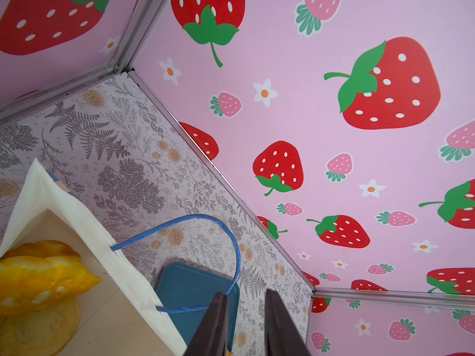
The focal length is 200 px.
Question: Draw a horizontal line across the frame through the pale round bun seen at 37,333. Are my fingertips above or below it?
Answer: above

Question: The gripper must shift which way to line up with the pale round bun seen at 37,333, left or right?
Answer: left

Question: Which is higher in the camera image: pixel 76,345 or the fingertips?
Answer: the fingertips

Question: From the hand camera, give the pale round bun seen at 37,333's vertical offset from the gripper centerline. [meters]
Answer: down by 0.209

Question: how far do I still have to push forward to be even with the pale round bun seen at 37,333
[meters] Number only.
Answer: 0.097

